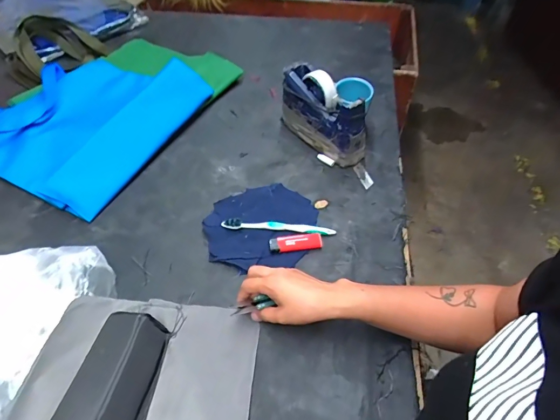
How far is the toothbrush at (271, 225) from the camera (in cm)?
56.1
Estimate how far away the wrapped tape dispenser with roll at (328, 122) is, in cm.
67.0
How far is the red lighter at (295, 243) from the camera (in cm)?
54.3
